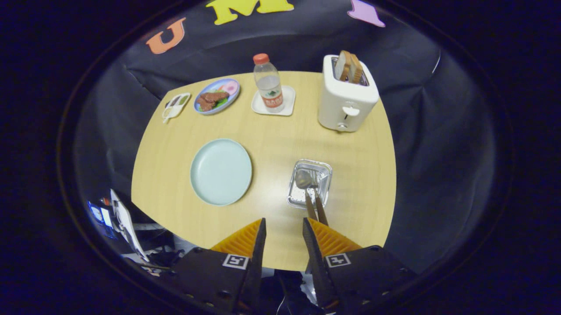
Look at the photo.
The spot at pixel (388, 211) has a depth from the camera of 287 mm.
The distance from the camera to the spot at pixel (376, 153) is 352 mm.
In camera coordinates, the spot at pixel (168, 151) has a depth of 419 mm.
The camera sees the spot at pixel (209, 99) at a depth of 421 mm.
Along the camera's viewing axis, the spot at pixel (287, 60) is 490 mm out.
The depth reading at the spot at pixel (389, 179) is 322 mm.
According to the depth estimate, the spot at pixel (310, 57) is 454 mm from the camera.
